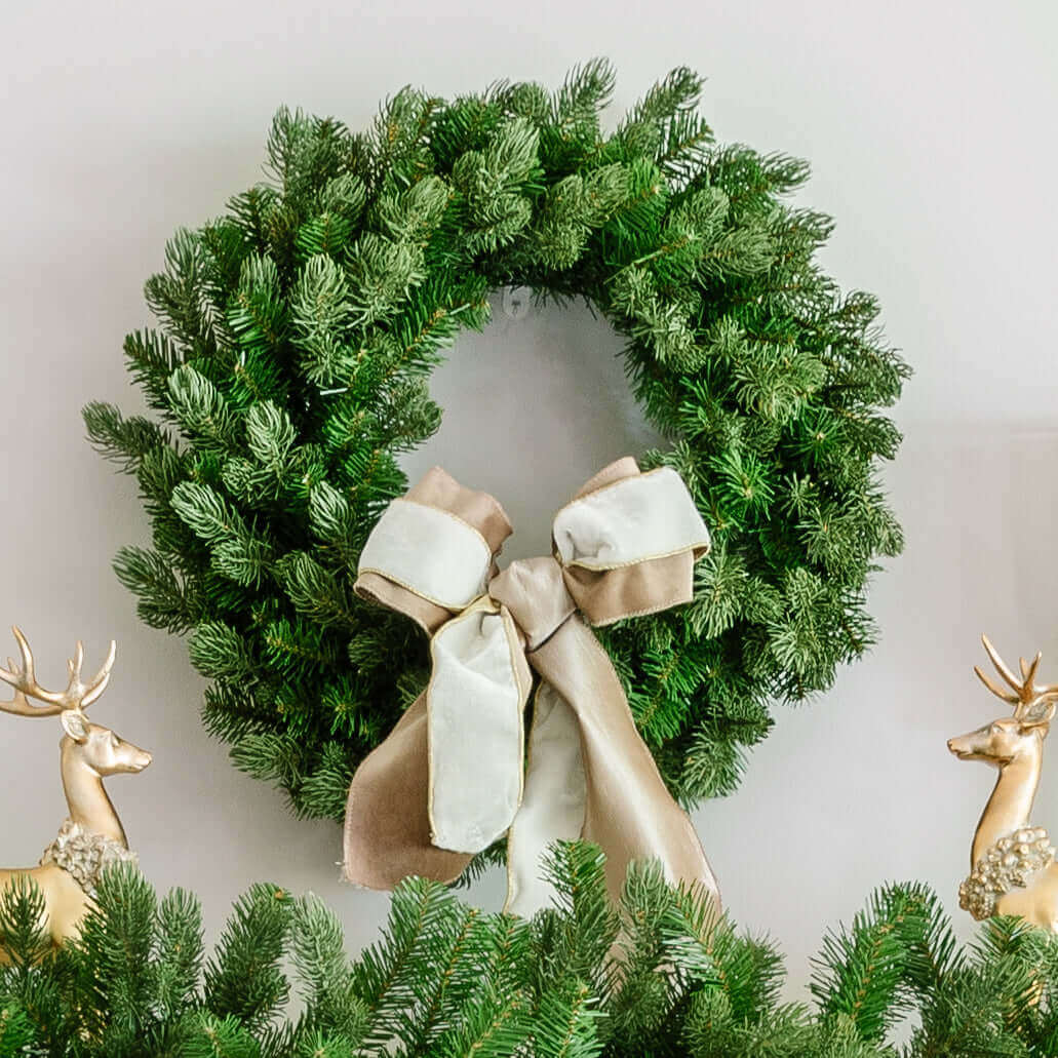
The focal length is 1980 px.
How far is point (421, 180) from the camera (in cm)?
145.5
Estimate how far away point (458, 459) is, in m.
1.577
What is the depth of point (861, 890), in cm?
154.8
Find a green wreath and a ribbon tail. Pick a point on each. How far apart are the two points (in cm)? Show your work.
Green wreath: pixel (370, 340), depth ≈ 145.7 cm
Ribbon tail: pixel (619, 770), depth ≈ 141.7 cm
Offset in the image plane ≈ 36.0 cm
Depth offset = 145.7 − 141.7 = 4.0 cm
Distance = √(offset in the image plane² + depth offset²) = √(36.0² + 4.0²) = 36.2 cm
